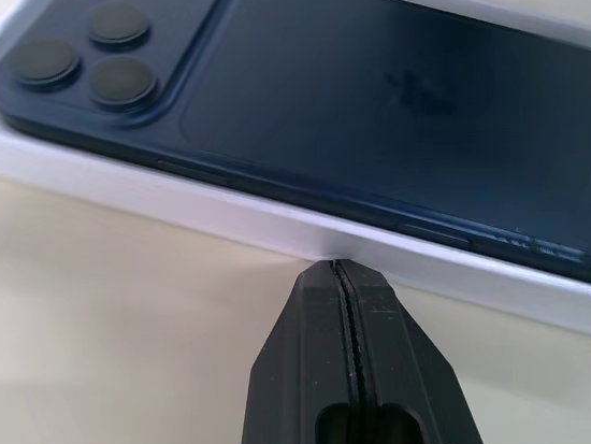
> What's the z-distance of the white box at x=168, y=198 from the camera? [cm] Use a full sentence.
Along the camera's viewing axis, the white box at x=168, y=198 is 9.6cm out.
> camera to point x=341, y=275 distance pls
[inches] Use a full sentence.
Point x=341, y=275 appears at a camera distance of 3.3in.
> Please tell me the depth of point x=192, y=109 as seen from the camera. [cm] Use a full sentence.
Point x=192, y=109 appears at a camera distance of 9.7cm.
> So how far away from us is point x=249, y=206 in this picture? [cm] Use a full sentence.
Relative to the camera, point x=249, y=206 sits at a depth of 9.0cm.
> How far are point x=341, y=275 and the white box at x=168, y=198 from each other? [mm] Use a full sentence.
The vector from point x=341, y=275 to the white box at x=168, y=198 has a length of 43mm.
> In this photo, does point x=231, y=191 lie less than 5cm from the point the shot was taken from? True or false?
false
